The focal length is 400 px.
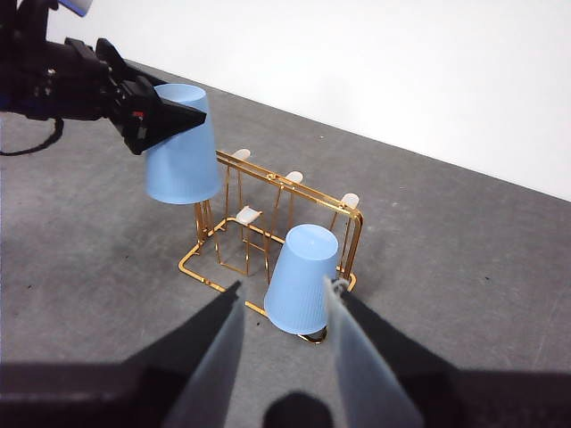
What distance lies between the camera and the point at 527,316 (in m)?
0.543

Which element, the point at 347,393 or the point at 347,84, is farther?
the point at 347,84

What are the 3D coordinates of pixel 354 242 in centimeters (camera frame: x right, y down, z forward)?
(6.8, 3.3, 44.2)

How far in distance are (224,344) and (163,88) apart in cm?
35.2

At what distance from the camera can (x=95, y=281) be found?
52.6cm

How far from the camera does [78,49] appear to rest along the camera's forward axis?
1.135 ft

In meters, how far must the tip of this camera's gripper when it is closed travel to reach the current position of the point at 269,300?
0.335

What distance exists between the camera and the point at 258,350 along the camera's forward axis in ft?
1.562

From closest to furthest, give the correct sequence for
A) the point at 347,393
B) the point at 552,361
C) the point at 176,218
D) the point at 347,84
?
the point at 347,393 < the point at 552,361 < the point at 176,218 < the point at 347,84

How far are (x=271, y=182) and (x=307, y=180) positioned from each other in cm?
30.1

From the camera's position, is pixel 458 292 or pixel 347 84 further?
pixel 347 84

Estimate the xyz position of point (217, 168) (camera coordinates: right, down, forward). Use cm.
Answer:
(-8.6, -5.0, 46.0)

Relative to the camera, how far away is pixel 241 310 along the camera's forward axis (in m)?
0.118

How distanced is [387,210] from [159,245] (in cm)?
37.1

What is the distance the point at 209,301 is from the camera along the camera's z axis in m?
0.520

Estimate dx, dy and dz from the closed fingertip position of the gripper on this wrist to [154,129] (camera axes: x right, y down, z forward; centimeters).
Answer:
(-12.8, -10.3, 24.1)

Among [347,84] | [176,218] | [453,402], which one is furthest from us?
[347,84]

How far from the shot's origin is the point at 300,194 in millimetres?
426

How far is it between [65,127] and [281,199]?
17.83 inches

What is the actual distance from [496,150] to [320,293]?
52.3 cm

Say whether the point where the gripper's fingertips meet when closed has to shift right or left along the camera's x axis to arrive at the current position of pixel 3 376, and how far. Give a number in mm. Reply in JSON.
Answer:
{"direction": "left", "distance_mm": 40}

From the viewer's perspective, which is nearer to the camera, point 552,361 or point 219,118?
point 552,361

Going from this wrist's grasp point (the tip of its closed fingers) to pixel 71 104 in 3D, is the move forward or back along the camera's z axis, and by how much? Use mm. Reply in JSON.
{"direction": "forward", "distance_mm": 211}

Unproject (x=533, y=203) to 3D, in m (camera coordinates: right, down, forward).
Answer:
(0.436, -0.016, 0.731)

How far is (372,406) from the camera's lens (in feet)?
0.296

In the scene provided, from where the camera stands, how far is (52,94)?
32.9cm

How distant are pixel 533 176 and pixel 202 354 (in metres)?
0.822
